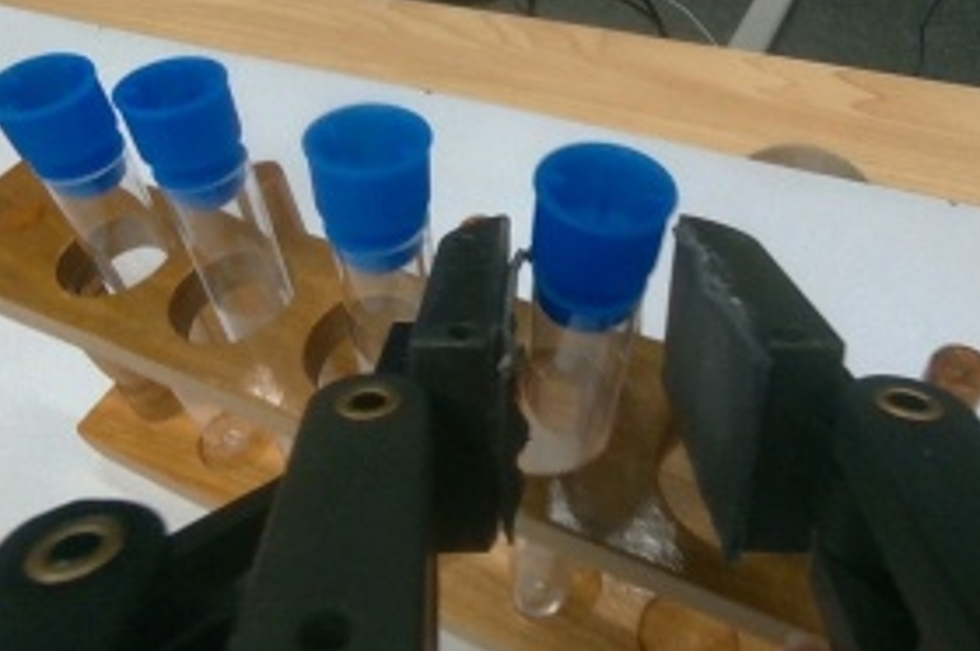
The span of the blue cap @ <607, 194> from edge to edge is 1.2 cm.
